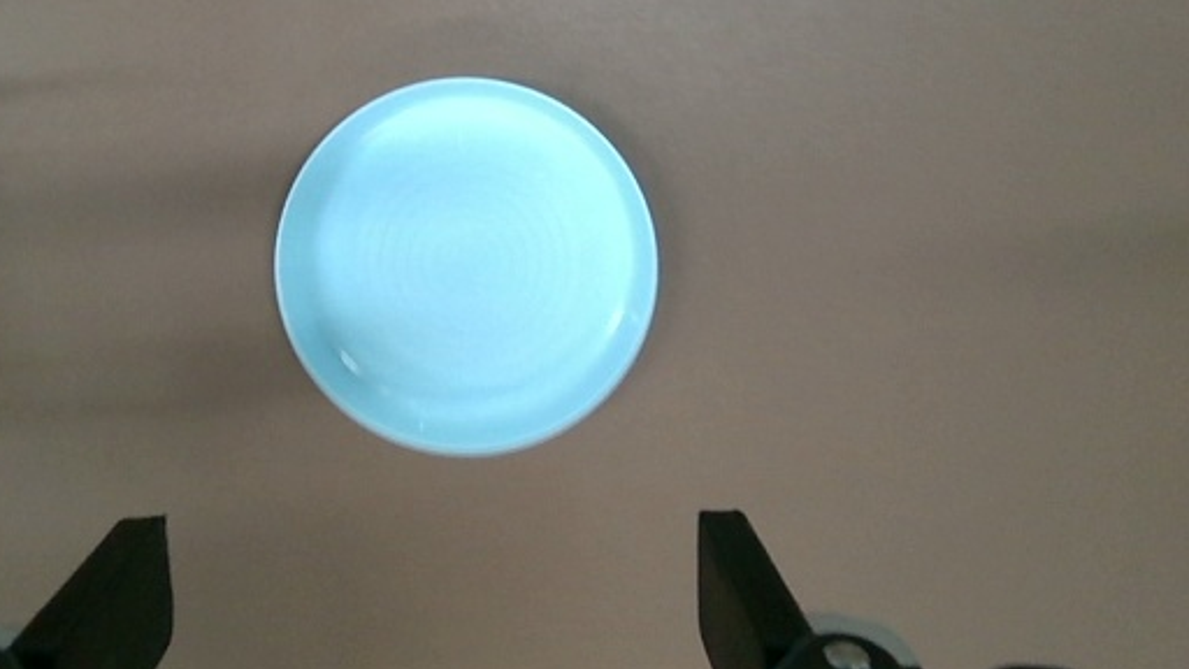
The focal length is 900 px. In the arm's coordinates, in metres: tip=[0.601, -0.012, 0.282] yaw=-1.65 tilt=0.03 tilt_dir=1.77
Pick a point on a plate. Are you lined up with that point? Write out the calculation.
Plate: pixel (467, 268)
Going straight down, the gripper lands at: (482, 253)
Error right in the picture ~ -0.007 m
Error up in the picture ~ -0.008 m
Picture right, in the arm's axes = (cos(yaw), sin(yaw)) = (cos(-1.65), sin(-1.65)) = (-0.079, -0.997)
Picture up, in the arm's axes = (-sin(yaw), cos(yaw)) = (0.997, -0.079)
Move = error right * picture right + error up * picture up = -0.007 * (-0.079, -0.997) + (-0.008) * (0.997, -0.079) = (-0.007, 0.008) m
New position = tip + move = (0.601, -0.012) + (-0.007, 0.008) = (0.594, -0.004) m
Length of the move = sqrt((-0.007)**2 + 0.008**2) = 0.011 m
Lined up (within 0.02 m)? 0.011 < 0.02, so yes
